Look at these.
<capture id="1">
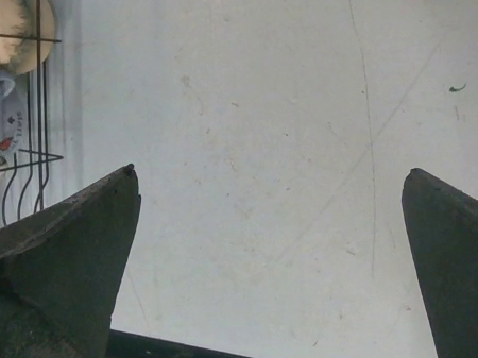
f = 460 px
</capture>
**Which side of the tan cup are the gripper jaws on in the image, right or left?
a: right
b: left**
a: right

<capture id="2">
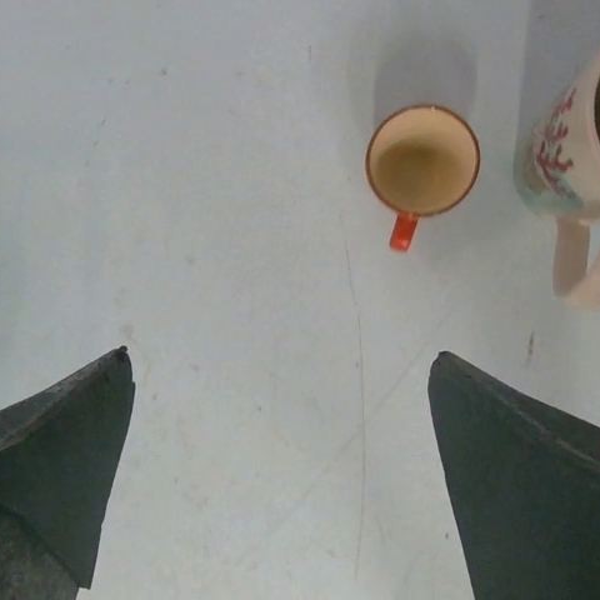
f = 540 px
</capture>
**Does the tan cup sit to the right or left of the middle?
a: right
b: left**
a: right

